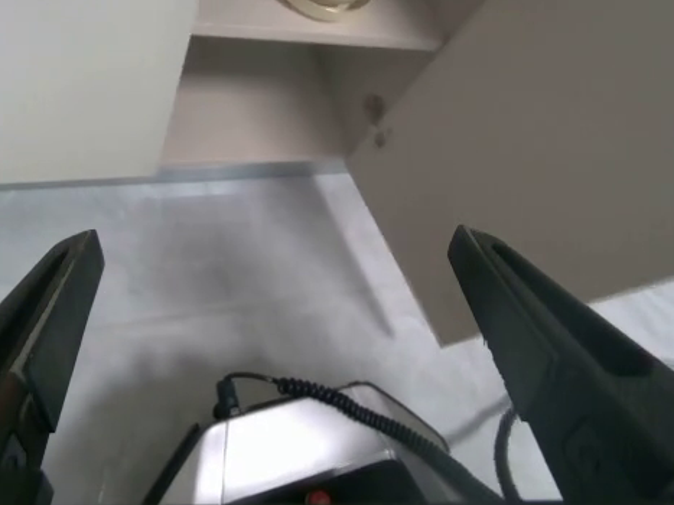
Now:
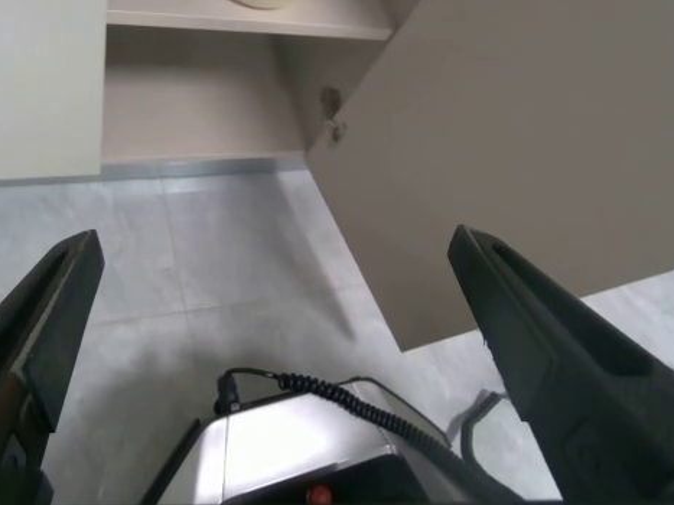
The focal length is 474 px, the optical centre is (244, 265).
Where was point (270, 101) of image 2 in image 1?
[311, 107]
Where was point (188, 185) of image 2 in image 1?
[231, 187]
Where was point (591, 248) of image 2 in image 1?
[641, 246]
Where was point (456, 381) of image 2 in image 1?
[488, 378]
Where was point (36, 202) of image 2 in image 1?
[90, 203]
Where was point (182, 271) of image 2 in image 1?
[228, 270]
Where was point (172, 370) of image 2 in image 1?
[220, 365]
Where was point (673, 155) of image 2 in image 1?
out of view
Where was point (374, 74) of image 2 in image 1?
[421, 82]
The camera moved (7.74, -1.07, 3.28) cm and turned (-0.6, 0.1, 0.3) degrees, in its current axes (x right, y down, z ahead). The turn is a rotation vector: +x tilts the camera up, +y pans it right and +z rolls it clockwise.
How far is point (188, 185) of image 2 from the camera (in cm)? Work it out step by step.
Match in image 1: (231, 187)
Lens distortion: small
Corrected for the turn = (231, 187) rotated by (0.6, -0.1, -0.3) degrees = (230, 182)
Parallax in x = 230 − 188 = 42 px
Pixels from centre = 230 − 244 = -14 px
Depth = (focal length × move right − pixels from centre × move ahead) ÷ parallax = (474 × 7.74 − (-14) × 3.28) ÷ 42 = (3668.76 − (-45.92)) ÷ 42 = 3714.68 ÷ 42 = 88.4 cm
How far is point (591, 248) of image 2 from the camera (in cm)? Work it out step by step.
Match in image 1: (641, 246)
Lens distortion: too large to triangulate
Depth by eye ≈ 46.7 cm
